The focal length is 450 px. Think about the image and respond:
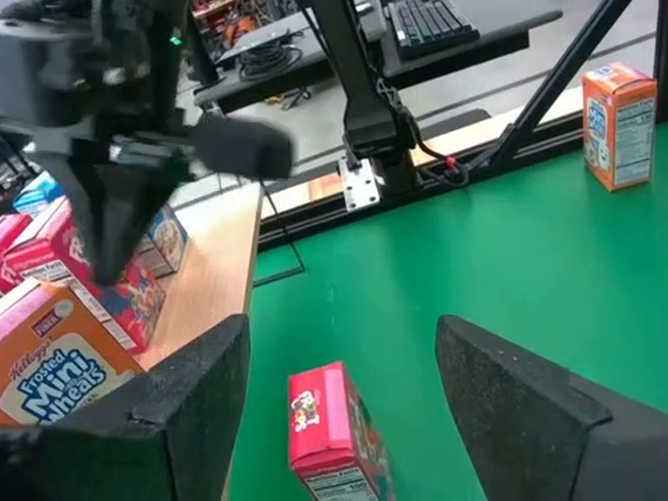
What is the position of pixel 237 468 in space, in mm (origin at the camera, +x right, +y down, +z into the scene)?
(-92, 205, 416)

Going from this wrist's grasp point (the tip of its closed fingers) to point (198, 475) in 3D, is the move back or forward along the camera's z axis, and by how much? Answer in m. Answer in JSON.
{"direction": "back", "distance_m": 0.040}

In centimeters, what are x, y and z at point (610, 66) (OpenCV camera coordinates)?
(30.5, -20.4, 51.9)

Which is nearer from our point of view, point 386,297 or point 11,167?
point 386,297

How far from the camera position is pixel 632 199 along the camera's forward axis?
52.7cm

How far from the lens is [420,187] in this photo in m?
0.655

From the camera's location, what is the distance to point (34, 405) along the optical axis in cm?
22.5

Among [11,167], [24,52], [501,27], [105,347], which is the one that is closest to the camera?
[24,52]

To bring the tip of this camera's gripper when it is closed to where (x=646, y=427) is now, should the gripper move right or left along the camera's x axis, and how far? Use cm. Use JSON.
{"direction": "right", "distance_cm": 3.7}

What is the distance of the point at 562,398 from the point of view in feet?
0.222

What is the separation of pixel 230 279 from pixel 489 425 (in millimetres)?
340

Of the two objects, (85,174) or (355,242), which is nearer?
(85,174)

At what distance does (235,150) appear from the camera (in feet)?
0.667

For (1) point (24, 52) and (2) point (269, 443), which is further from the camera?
(2) point (269, 443)

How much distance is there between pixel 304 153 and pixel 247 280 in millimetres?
2587

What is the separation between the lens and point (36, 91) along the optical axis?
6.19 inches

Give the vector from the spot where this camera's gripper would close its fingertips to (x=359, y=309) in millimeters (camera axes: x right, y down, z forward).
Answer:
(26, 49, 420)

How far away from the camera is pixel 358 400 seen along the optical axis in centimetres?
33.4

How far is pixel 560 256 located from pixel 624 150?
139 millimetres

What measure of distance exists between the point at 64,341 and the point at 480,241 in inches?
17.93

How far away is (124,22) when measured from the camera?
7.92 inches

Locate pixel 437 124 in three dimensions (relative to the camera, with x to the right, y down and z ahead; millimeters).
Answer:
(583, -717, 2616)

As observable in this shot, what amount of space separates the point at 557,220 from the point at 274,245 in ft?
1.249

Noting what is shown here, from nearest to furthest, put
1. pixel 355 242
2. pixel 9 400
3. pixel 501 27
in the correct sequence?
pixel 9 400 → pixel 355 242 → pixel 501 27

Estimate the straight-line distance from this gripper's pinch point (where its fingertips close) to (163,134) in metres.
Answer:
0.171

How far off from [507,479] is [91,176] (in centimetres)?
22.9

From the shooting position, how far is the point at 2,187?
358.7 cm
